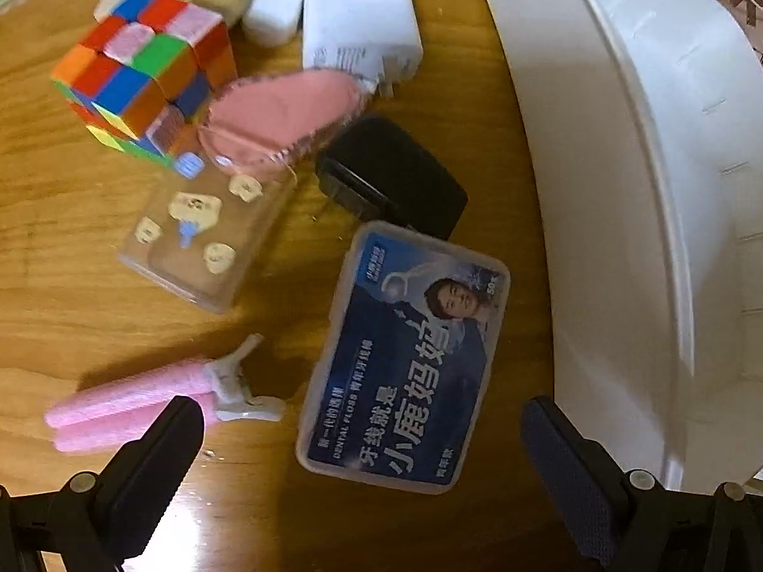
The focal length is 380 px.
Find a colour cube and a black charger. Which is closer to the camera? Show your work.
Colour cube: at (143, 73), depth: about 10.3 cm
Black charger: at (372, 169), depth: about 14.1 cm
Comparison: 10.3 < 14.1
Answer: colour cube
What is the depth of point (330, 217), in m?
0.163
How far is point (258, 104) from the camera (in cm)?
14.6
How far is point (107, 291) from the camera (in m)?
0.147
